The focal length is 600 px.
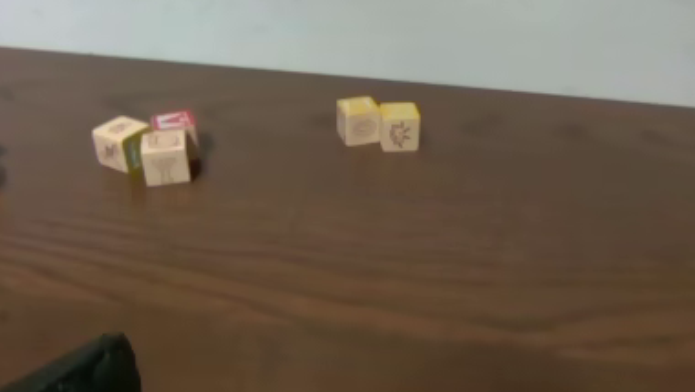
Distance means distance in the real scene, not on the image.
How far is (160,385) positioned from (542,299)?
210 mm

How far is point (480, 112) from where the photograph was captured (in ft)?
1.785

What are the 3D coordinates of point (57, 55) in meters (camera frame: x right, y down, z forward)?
(-0.303, -0.149, 0.658)

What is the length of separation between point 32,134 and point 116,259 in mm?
194

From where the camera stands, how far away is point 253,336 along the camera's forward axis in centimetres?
32.7

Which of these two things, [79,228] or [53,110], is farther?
[53,110]

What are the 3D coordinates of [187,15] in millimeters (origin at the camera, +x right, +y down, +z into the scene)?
(-159, -182, 611)

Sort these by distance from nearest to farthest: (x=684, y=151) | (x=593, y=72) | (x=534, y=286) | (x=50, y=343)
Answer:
(x=50, y=343) → (x=534, y=286) → (x=684, y=151) → (x=593, y=72)

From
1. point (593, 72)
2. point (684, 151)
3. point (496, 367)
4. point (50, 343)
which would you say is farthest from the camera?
point (593, 72)

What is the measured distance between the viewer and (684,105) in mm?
543

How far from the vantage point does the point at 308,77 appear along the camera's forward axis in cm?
60.8

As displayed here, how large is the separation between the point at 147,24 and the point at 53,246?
0.312m

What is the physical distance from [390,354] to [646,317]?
15.0cm

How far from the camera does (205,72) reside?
24.46 inches

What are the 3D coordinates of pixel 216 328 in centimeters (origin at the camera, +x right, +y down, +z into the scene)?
(-6.9, 7.1, 33.3)

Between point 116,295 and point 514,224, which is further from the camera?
point 514,224

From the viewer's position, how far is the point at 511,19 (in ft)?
1.761

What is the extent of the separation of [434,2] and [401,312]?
12.90 inches

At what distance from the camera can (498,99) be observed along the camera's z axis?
22.33 inches

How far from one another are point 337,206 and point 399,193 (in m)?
0.047

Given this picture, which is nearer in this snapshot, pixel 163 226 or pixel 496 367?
pixel 496 367

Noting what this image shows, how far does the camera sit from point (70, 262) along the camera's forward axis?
381 mm

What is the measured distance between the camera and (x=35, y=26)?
2.158 feet
